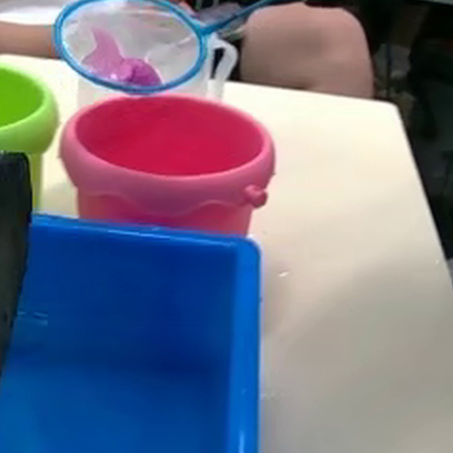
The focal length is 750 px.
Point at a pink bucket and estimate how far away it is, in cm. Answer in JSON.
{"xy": [164, 158], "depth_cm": 43.7}
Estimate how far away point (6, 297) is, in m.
0.088
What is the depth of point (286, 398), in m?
0.361
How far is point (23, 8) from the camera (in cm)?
94.8
